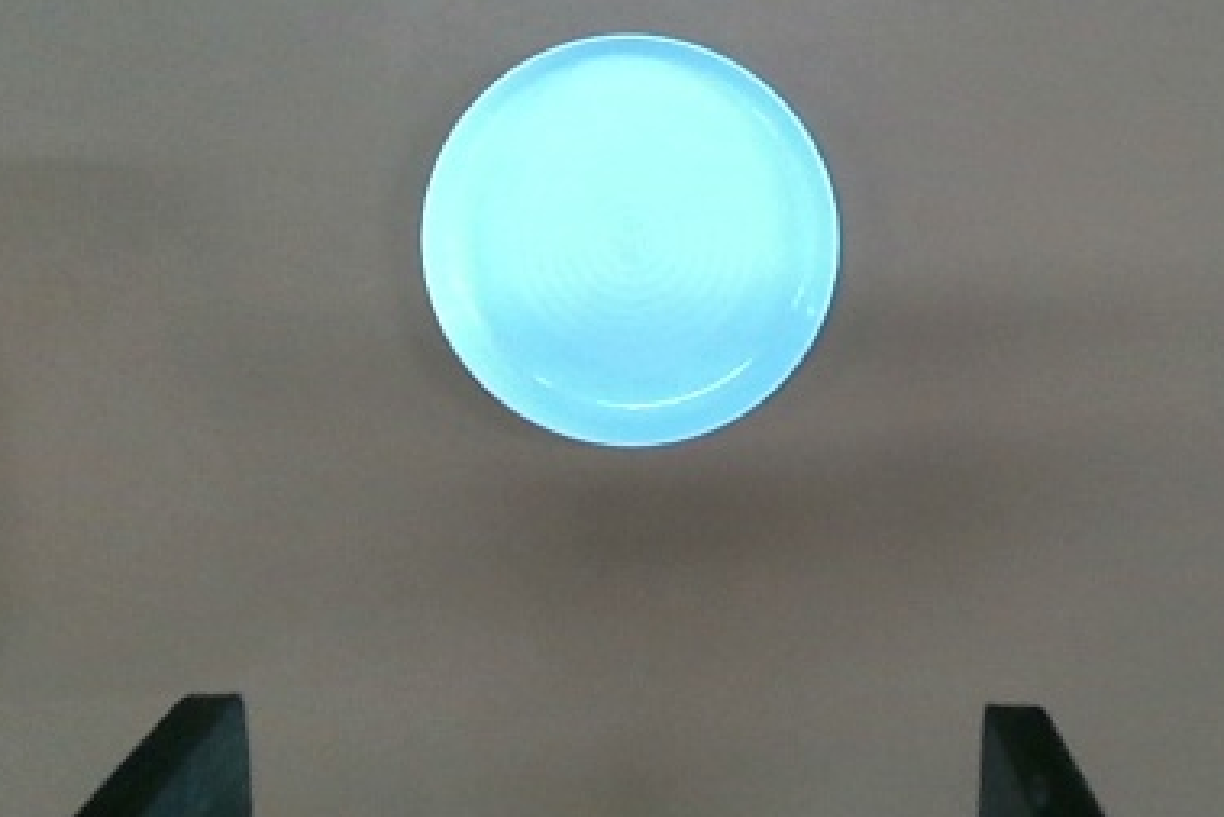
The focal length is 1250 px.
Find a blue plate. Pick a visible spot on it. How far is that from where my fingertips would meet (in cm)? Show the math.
Where the fingertips would meet: at (626, 734), depth ≈ 16.4 cm
Blue plate: at (631, 208), depth ≈ 56.8 cm
Forward = object depth - fingertip depth = 56.8 - 16.4 = 40.4 cm
Right of the fingertips ≈ -2.4 cm
Down from the fingertips ≈ -9.2 cm
Straight-line distance = √(forward² + right² + down²) = √(40.4² + (-2.4)² + (-9.2)²) = 41.5 cm
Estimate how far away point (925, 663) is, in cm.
61.3
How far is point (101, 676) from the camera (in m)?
0.602
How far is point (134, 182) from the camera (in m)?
0.561
